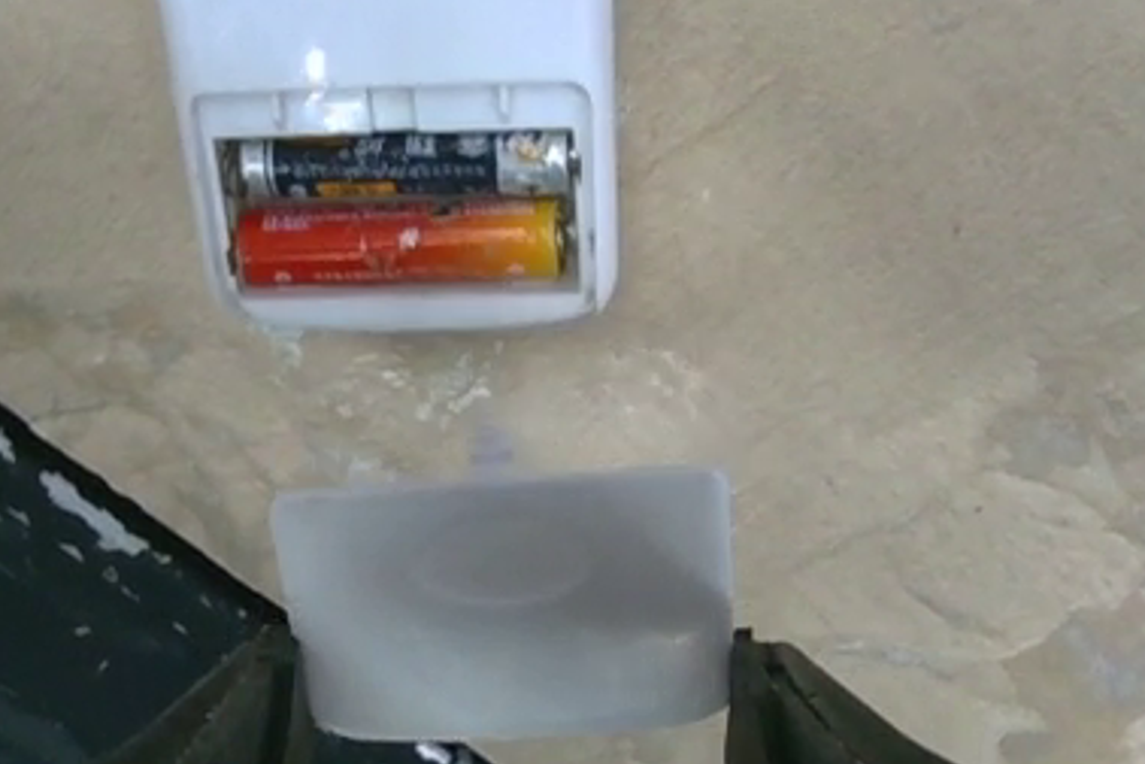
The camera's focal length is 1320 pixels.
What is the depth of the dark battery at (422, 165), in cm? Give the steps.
True size: about 4.4 cm
Edges: (228, 168), (573, 163)
Size in pixels = sqrt((573 - 228)^2 + (168 - 163)^2) = 345 px
Distance from the camera = focal length * true size / size in pixels = 1320 * 4.4 / 345 = 16.8 cm
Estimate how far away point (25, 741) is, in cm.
22.5
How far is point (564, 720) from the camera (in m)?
0.149
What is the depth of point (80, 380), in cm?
19.7
